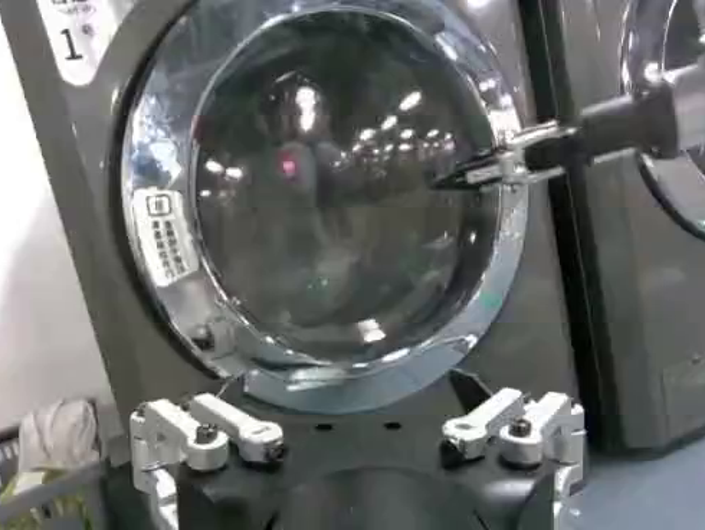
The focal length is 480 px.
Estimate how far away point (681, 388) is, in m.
0.823
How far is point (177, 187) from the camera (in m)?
0.526
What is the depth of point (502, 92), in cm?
65.9
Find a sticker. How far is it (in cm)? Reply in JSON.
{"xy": [167, 249], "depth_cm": 52.9}
